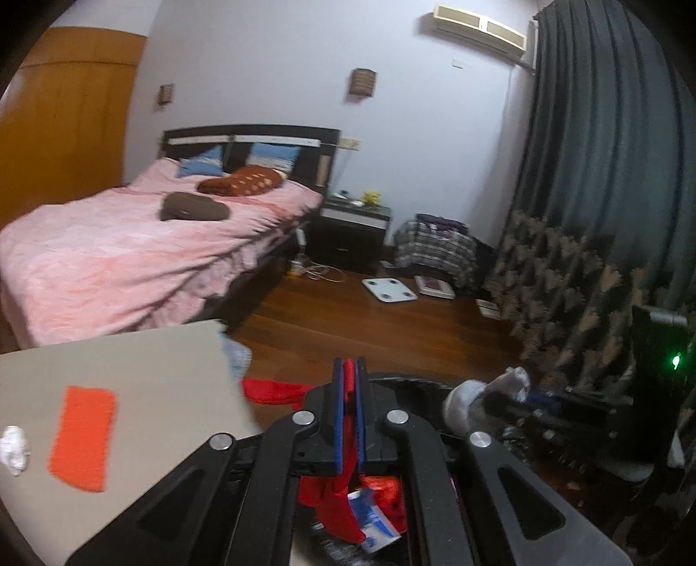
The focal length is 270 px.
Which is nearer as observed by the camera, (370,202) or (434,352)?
(434,352)

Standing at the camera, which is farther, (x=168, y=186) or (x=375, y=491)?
(x=168, y=186)

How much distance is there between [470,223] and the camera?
2.005m

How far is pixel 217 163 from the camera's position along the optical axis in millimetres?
1899

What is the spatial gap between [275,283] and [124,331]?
111.7 centimetres

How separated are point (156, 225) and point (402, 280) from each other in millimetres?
1643

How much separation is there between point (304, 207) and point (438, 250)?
3.334ft

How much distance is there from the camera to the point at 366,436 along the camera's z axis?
7.3cm

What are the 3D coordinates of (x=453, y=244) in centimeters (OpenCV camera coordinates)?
(78.6, -38.7, 186.9)

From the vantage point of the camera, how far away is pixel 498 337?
1.523 m

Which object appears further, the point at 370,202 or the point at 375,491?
the point at 370,202

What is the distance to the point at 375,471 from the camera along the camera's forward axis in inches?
2.64

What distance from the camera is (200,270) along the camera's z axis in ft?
2.698

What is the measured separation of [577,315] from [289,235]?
164.1 cm

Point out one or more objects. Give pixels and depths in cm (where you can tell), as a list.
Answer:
- red glove (272,390)
- crumpled white tissue (13,444)
- orange cloth (83,438)
- beige table (131,370): 30.0 cm

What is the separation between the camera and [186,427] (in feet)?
0.858

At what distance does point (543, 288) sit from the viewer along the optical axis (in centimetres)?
120.0

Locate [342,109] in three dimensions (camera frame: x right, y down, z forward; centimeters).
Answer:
(-4.6, -149.6, 175.5)
